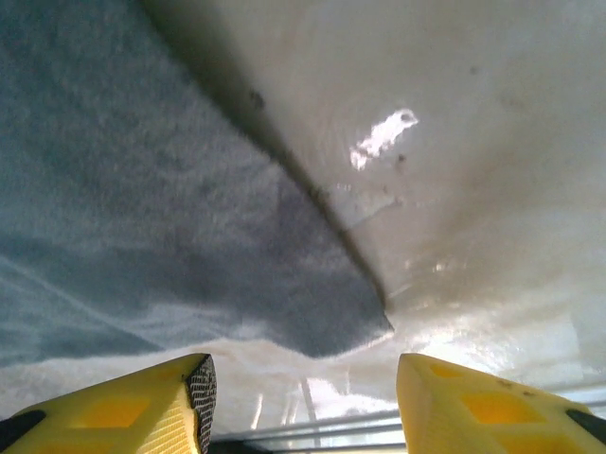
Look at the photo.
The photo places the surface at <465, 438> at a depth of 5.7 cm.
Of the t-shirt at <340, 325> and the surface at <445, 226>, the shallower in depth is the surface at <445, 226>.
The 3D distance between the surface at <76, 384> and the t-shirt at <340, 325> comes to 21.2 cm.
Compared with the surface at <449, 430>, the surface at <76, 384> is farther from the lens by 17.1 cm.
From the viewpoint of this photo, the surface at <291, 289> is 9.6 cm away.
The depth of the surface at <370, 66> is 5.2 cm.
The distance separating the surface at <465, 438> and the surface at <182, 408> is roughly 5.1 cm.
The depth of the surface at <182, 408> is 7.2 cm.
